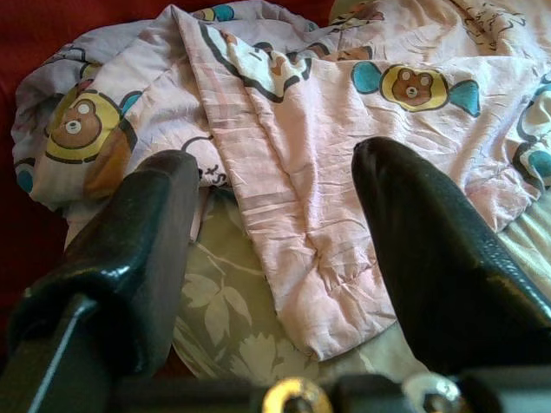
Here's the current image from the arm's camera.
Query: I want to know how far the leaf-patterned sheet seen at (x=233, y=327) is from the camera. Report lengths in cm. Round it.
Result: 23 centimetres
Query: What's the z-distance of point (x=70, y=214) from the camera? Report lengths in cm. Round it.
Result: 27 centimetres
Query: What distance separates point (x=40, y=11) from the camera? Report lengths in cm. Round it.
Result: 29 centimetres
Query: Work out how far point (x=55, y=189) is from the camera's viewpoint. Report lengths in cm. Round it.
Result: 25 centimetres
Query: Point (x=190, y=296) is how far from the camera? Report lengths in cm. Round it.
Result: 25 centimetres
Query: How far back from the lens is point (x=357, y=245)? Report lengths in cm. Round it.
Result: 22 centimetres
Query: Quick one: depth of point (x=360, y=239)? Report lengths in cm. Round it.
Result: 23 centimetres
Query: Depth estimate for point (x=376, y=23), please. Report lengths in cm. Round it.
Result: 42 centimetres
